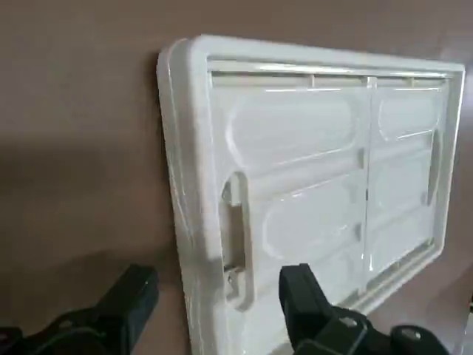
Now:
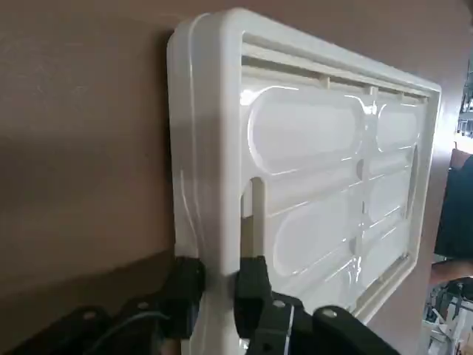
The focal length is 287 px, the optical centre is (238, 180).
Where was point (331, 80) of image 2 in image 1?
[317, 77]
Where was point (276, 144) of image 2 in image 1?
[258, 142]
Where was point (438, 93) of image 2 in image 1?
[461, 73]
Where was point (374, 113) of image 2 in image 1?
[374, 103]
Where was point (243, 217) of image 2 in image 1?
[232, 206]
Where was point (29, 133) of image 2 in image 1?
[52, 147]
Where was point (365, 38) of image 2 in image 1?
[367, 26]
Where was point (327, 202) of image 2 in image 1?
[321, 191]
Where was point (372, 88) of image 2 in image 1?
[369, 78]
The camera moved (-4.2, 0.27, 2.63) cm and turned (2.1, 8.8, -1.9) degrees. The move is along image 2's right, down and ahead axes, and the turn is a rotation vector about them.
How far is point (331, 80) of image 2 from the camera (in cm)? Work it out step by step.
Same point in image 1: (317, 77)
Lens distortion: small
With the camera's turn undone = (317, 77) rotated by (-2.1, -8.8, 1.9) degrees = (274, 93)
Shift in x = 274 - 331 = -57 px
Pixels from centre = 274 - 238 = 36 px
Depth = (focal length * move right - pixels from centre * move ahead) / shift = (287 * (-4.2) - 36 * 2.63) / (-57) = (-1205.4 - 94.68) / (-57) = -1300.08 / (-57) = 22.8 cm
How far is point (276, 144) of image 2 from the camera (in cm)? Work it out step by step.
Same point in image 1: (258, 142)
Lens distortion: small
With the camera's turn undone = (258, 142) rotated by (-2.1, -8.8, 1.9) degrees = (215, 153)
Shift in x = 215 - 276 = -61 px
Pixels from centre = 215 - 238 = -23 px
Depth = (focal length * move right - pixels from centre * move ahead) / shift = (287 * (-4.2) - (-23) * 2.63) / (-61) = (-1205.4 - (-60.49)) / (-61) = -1144.91 / (-61) = 18.8 cm
